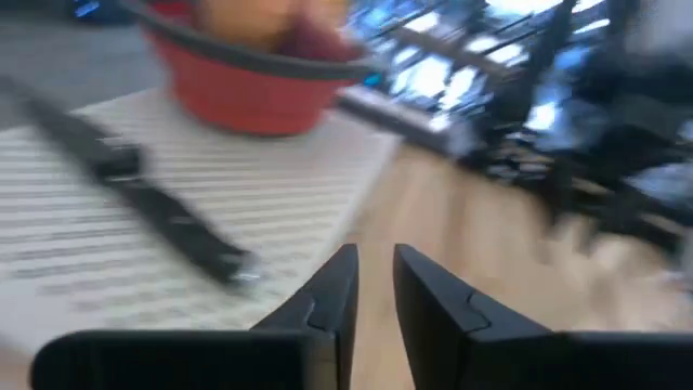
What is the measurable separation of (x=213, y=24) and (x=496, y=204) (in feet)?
1.622

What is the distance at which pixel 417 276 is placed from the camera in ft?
0.264

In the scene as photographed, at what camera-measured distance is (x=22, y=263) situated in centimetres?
15.6

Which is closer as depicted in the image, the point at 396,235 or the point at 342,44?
the point at 342,44

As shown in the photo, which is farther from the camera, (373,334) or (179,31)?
(373,334)

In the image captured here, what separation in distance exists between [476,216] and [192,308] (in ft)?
1.501

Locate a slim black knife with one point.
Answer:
(142, 195)

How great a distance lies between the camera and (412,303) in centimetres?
8.4

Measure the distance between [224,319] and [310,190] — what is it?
11.3cm

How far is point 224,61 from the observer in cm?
22.3

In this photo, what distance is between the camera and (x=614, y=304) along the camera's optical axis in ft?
1.499

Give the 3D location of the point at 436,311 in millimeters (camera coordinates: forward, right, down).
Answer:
(68, 17, 22)

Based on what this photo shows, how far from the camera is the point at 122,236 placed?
180 millimetres

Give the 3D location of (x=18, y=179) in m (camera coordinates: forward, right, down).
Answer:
(0.190, -0.181, -0.011)

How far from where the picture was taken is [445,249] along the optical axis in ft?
1.484

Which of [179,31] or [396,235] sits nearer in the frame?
[179,31]

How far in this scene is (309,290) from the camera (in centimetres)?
7.2
